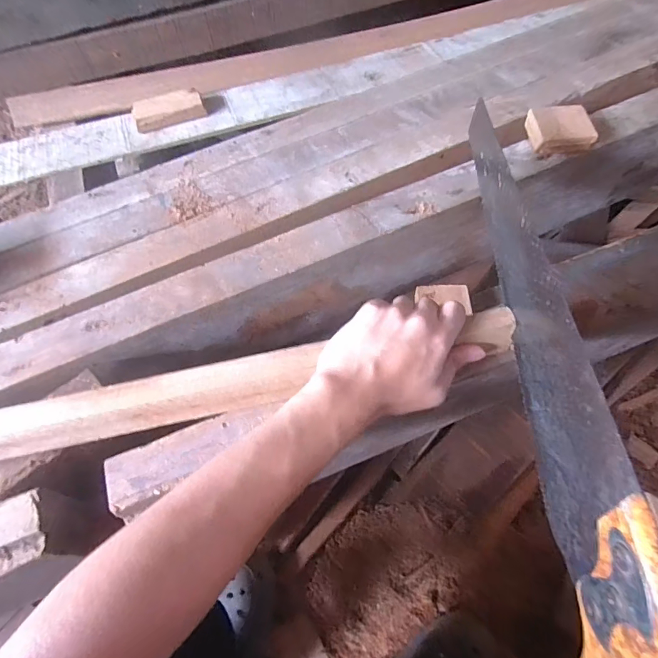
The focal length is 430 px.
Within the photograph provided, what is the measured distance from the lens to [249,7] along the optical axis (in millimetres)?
905

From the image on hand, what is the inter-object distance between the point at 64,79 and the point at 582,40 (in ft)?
3.055

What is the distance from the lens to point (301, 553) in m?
0.635

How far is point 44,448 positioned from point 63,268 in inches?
7.76

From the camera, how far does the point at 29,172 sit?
0.757 m

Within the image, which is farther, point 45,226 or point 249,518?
point 45,226

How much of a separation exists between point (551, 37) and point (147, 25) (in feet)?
2.474

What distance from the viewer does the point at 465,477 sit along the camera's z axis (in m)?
0.689

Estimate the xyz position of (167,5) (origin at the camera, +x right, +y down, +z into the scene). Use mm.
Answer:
(-322, -643, 856)

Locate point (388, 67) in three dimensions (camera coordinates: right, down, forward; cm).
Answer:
(11.4, -50.4, 83.0)

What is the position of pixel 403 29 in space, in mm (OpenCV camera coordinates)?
(162, -649, 933)

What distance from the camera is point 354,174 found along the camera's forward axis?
49.4 cm

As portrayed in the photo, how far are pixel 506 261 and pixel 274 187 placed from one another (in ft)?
0.898

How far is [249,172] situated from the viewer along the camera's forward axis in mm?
513

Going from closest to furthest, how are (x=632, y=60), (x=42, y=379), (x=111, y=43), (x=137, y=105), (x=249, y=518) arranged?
1. (x=249, y=518)
2. (x=42, y=379)
3. (x=632, y=60)
4. (x=137, y=105)
5. (x=111, y=43)

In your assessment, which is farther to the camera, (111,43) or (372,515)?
(111,43)

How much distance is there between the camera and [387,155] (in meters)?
0.507

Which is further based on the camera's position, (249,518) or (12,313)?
(12,313)

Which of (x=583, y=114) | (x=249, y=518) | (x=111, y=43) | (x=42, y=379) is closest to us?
(x=249, y=518)

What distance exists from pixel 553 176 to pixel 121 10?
0.857m

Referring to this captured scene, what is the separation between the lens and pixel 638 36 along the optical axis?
0.593 meters

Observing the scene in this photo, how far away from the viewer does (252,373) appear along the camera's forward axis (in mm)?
341

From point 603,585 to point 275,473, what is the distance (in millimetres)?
185
